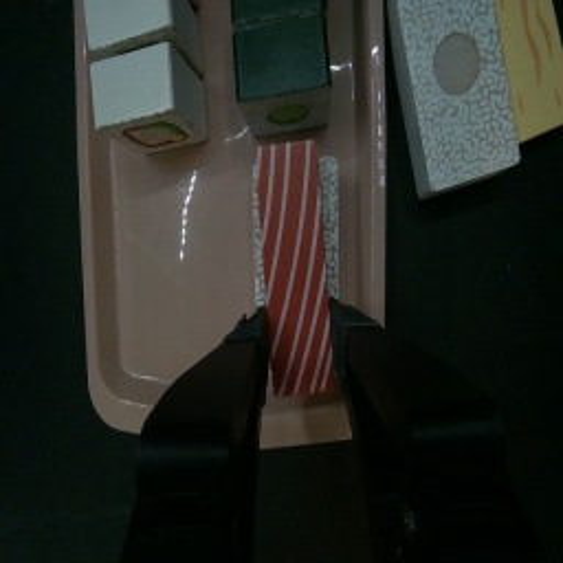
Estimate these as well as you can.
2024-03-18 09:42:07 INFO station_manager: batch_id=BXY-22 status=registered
The surface at [166, 100] or the pink tray at [155, 286]: which one is nearer the camera? Answer in a sentence.
Between the surface at [166, 100] and the pink tray at [155, 286], the one more in the foreground is the surface at [166, 100].
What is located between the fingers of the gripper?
A red piece with white stripes
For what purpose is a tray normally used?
Carrying or serving items
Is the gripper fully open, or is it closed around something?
The gripper is closed around something.
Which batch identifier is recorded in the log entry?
BXY-22
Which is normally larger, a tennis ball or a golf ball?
A tennis ball is normally larger than a golf ball.
